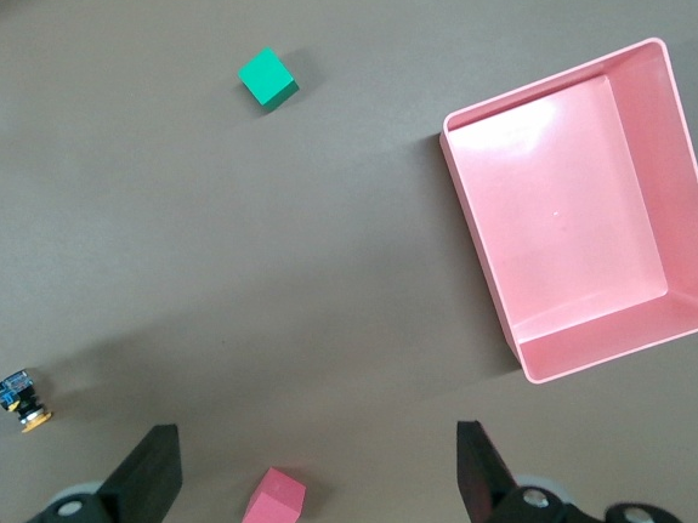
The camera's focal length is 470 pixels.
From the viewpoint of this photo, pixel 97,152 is 24.4in away.
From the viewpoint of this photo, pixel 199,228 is 24.8in away.
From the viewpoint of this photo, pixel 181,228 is 24.8in away.
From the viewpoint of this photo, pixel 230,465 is 26.9in away.
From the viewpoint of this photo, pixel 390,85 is 23.2in away.
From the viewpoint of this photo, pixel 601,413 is 25.5in away.
